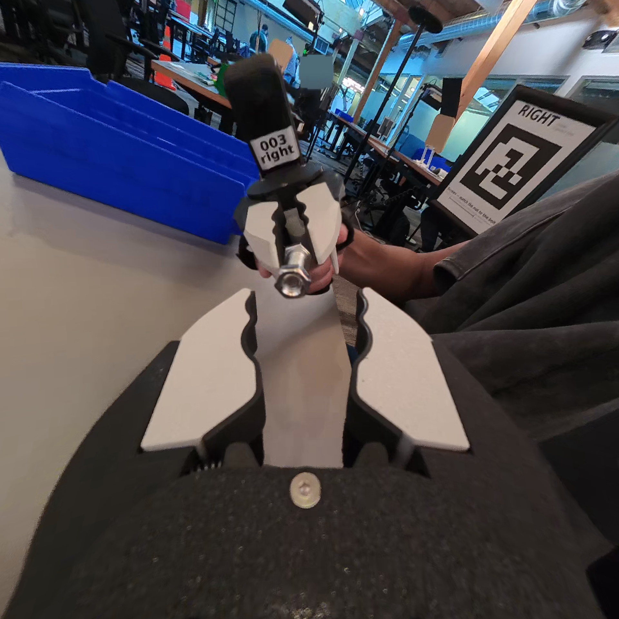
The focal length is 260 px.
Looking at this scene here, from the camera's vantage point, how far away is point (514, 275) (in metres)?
0.331

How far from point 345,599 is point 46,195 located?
0.467 meters

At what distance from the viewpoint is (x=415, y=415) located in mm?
66

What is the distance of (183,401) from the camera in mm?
70

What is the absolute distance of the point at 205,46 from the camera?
4.387m

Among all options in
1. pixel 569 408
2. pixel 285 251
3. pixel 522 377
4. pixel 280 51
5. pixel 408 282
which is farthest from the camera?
pixel 280 51

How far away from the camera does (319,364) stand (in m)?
0.306

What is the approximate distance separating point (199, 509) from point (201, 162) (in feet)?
1.881

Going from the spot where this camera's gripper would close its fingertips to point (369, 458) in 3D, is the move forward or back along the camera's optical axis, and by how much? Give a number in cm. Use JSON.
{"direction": "back", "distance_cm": 8.6}

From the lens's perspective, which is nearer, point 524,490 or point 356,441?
point 524,490

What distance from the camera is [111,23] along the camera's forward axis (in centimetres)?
151.0

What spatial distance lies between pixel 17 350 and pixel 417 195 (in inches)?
142.73

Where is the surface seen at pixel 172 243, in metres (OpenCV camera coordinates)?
(-0.185, -0.089, 0.352)

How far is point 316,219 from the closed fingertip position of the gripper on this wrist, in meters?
0.057

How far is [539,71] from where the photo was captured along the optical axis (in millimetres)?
3645

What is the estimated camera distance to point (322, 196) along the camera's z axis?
0.632ft

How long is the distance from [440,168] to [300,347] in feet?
8.980

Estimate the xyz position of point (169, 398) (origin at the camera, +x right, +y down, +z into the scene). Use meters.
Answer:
(-0.038, 0.024, 0.071)

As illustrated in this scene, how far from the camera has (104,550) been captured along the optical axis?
0.137 feet

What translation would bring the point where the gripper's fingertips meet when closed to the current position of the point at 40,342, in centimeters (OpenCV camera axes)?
(-20.8, 3.5, 5.8)

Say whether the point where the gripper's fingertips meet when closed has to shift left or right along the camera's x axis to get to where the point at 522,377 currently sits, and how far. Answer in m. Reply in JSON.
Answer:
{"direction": "right", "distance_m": 0.210}

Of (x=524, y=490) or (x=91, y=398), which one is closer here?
(x=524, y=490)

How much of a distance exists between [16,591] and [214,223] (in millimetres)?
382

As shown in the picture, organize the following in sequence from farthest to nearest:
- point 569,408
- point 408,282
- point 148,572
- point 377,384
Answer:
point 408,282
point 569,408
point 377,384
point 148,572

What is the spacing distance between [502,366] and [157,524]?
1.036 ft

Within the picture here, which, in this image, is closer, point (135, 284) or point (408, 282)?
point (135, 284)

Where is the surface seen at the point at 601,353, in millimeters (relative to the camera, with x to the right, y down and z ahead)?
(249, 38, 222)
